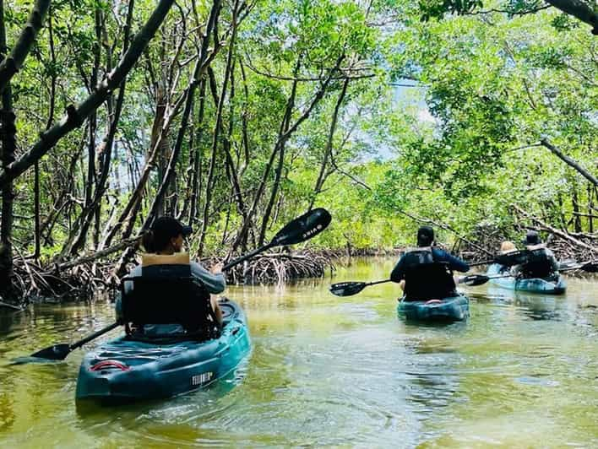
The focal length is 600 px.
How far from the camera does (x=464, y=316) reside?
6.81 meters

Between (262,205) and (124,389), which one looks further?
(262,205)

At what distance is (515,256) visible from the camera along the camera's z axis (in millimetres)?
7621

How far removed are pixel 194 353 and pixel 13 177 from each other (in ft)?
5.12

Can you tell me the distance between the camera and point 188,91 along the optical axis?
8.30 meters

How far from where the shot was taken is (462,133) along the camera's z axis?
8.83 meters

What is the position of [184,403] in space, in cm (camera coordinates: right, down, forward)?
(-69, 107, 359)

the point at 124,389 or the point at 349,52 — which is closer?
the point at 124,389

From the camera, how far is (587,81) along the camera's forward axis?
1287 cm

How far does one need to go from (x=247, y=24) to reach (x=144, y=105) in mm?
5527

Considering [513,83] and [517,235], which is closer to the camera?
[513,83]

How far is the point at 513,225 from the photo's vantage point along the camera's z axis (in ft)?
54.0

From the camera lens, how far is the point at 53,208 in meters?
11.2

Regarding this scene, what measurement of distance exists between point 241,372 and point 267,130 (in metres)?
10.3

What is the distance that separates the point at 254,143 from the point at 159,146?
7578mm

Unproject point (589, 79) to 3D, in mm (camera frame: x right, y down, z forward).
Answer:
(6154, -3073, 12719)

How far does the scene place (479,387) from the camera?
402 centimetres

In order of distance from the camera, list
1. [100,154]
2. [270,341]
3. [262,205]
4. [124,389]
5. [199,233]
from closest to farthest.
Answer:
[124,389] → [270,341] → [100,154] → [199,233] → [262,205]

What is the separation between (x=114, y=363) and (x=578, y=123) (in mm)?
8442

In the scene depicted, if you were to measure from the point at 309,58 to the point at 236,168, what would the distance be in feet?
16.6

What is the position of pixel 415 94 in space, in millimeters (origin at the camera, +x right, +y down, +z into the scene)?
(3526, -3962, 18203)

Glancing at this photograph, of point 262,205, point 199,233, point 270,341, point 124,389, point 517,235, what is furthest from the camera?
point 262,205

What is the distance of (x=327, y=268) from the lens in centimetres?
2139
